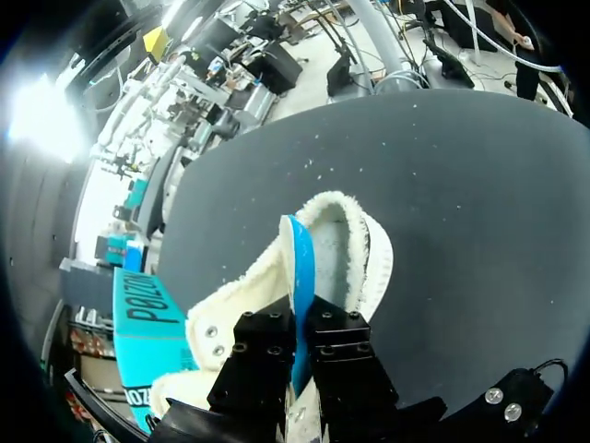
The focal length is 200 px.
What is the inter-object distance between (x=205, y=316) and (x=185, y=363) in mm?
235

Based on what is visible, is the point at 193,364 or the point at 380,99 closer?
the point at 380,99

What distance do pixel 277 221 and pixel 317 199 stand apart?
9.2 cm

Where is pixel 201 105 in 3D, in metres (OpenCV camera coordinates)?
(-1.872, -2.290, 2.814)

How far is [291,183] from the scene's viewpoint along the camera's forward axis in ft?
0.741

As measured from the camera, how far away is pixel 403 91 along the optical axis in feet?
0.540

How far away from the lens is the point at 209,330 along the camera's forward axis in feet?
0.372

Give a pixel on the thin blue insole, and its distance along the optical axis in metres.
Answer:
(300, 268), 0.101 metres

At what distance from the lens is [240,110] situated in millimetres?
1554

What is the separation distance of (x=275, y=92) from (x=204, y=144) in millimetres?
1516

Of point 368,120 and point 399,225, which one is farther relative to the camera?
point 368,120

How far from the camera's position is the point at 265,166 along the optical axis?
268 mm

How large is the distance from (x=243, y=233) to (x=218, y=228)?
0.241 ft

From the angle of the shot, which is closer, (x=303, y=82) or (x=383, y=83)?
(x=383, y=83)

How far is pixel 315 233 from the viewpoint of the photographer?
14.6 centimetres

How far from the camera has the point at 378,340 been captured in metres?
0.125

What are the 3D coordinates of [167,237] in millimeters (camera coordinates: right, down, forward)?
(-410, 33, 499)

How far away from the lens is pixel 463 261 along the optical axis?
103 millimetres
